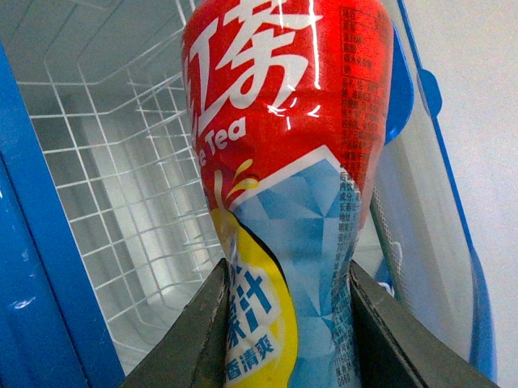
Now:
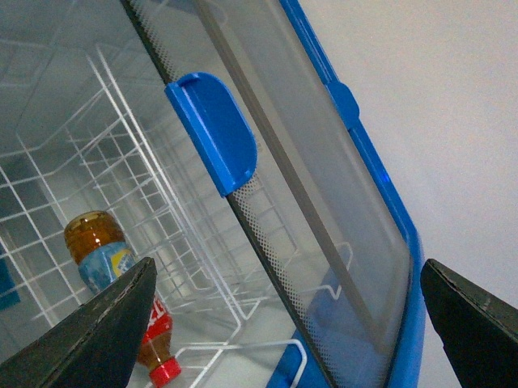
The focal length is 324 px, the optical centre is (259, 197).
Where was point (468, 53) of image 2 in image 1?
out of view
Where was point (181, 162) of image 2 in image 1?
hidden
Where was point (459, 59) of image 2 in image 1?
out of view
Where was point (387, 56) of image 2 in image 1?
[479, 47]
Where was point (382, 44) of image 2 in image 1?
[477, 34]
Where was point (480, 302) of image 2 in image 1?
on the gripper
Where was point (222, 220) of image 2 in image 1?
hidden
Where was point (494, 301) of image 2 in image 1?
on the gripper
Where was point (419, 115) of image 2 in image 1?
[502, 118]
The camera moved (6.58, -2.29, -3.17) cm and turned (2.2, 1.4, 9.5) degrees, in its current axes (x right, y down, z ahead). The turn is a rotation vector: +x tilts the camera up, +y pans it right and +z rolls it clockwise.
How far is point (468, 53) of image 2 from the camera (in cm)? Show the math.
Same point in image 1: out of view, so can't triangulate
Depth ≈ 47.2 cm
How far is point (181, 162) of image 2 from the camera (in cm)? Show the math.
Same point in image 1: hidden, so can't triangulate
Depth ≈ 63.3 cm
